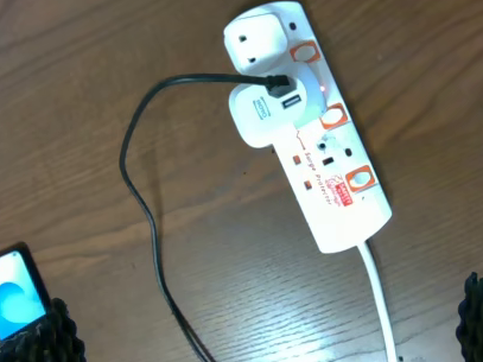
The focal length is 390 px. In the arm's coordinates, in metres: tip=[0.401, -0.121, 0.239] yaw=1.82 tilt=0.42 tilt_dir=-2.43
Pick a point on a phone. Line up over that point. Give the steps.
Phone: at (11, 287)
Where the gripper would land: (311, 218)
Offset right in the image ≈ -0.315 m
Offset up in the image ≈ -0.087 m
Image right, in the arm's axes = (cos(yaw), sin(yaw)) = (cos(1.82), sin(1.82)) = (-0.247, 0.969)
Image up, in the arm's axes = (-sin(yaw), cos(yaw)) = (-0.969, -0.247)
Move = offset right · image right + offset up · image up = -0.315 · (-0.247, 0.969) + (-0.087) · (-0.969, -0.247) = (0.162, -0.284) m
New position = tip + move = (0.401, -0.121) + (0.162, -0.284) = (0.563, -0.405) m
Length of the move = √(0.162² + (-0.284)²) = 0.327 m
Lined up already (within 0.02 m)? 0.327 ≥ 0.02, so no
